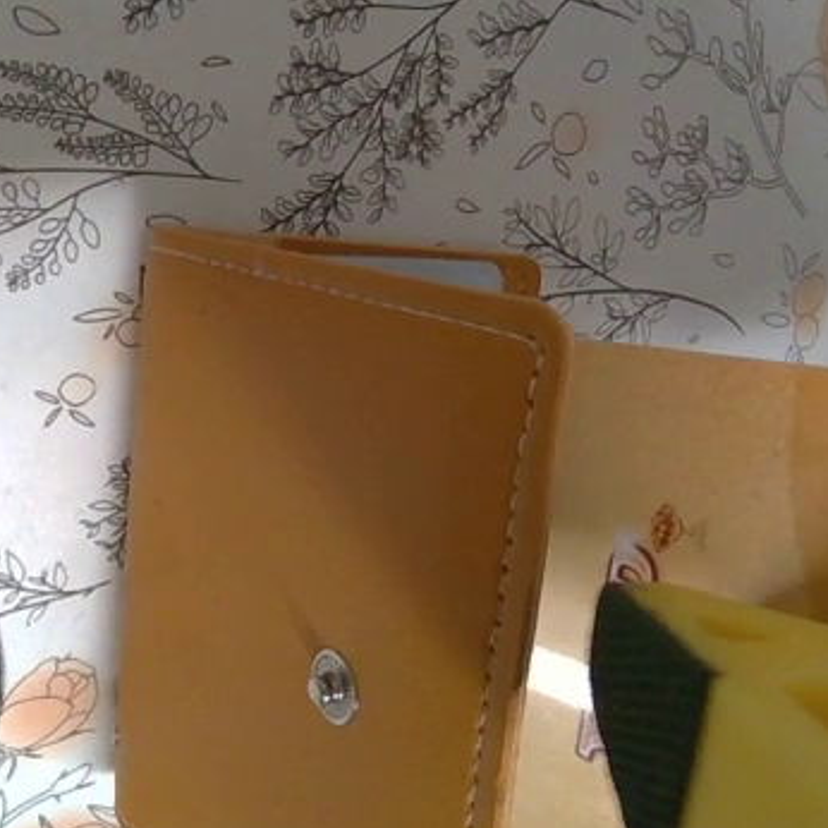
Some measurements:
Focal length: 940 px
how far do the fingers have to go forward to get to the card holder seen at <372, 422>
That'd be 2.3 centimeters.
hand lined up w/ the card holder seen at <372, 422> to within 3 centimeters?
yep
